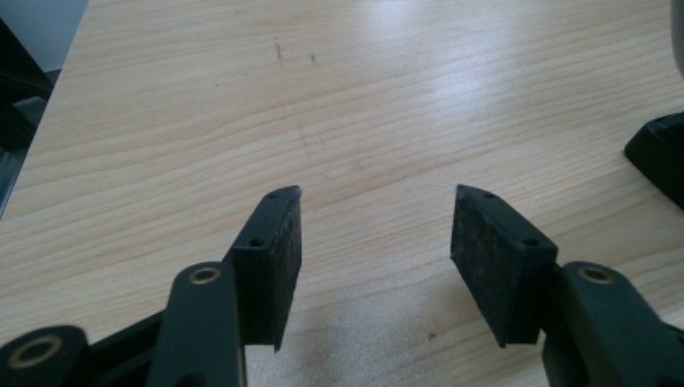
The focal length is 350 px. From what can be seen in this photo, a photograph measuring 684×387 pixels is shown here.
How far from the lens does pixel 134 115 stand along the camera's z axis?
0.21 m

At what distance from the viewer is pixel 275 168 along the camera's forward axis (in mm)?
172

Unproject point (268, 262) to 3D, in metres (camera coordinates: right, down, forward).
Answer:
(-0.015, 0.014, 0.072)

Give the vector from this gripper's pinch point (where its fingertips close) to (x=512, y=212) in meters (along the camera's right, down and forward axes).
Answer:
(0.031, -0.003, -0.030)

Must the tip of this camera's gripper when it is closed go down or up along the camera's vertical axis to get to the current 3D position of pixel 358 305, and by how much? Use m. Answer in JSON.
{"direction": "down", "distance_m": 0.033}

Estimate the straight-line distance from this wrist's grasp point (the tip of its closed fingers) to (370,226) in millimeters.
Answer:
34

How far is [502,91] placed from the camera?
0.20m

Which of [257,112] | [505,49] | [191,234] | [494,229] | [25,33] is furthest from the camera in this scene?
[25,33]

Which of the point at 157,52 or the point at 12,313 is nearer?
the point at 12,313

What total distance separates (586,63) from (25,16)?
1.59 m

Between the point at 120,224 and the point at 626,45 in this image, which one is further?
the point at 626,45

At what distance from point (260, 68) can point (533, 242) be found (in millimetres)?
203

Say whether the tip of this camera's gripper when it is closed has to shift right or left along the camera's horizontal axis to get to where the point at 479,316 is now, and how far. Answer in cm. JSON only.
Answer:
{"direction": "right", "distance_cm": 3.8}

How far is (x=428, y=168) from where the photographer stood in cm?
16.4

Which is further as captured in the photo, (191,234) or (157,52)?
(157,52)

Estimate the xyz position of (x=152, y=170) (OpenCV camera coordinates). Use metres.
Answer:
(-0.097, -0.012, 0.178)

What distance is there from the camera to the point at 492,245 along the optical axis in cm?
8.1

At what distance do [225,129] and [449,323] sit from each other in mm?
148

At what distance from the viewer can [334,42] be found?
0.24 meters

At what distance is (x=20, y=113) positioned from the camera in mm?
1098

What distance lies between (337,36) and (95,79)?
168 millimetres

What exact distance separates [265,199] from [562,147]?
0.15 m

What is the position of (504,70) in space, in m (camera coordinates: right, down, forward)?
(0.096, -0.073, 0.207)

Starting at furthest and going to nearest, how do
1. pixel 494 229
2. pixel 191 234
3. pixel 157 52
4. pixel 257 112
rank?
pixel 157 52 > pixel 257 112 > pixel 191 234 > pixel 494 229

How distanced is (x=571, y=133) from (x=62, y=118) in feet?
0.94

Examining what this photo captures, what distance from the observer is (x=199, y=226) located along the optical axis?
6.05 inches

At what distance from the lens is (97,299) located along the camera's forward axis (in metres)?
0.14
